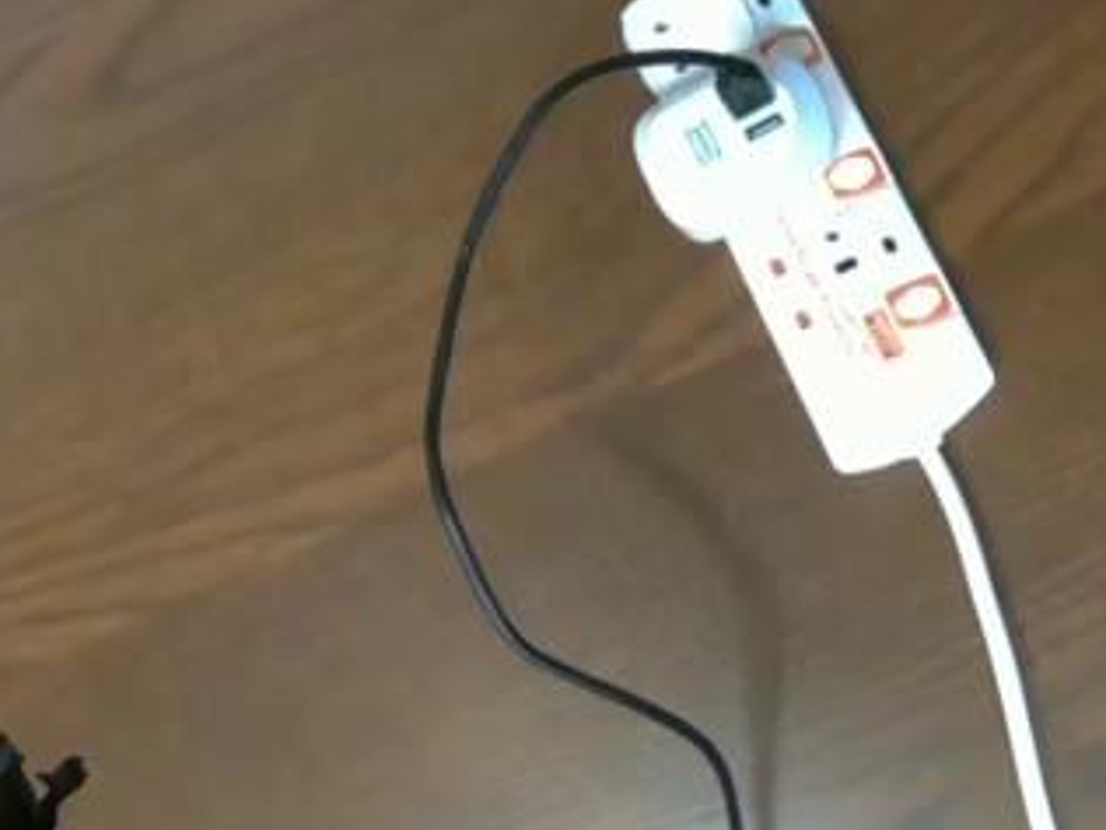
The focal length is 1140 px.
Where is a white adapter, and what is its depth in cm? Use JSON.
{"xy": [764, 159], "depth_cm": 40.1}
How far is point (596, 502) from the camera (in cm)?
46.1
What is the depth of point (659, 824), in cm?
43.9
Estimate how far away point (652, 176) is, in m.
0.413
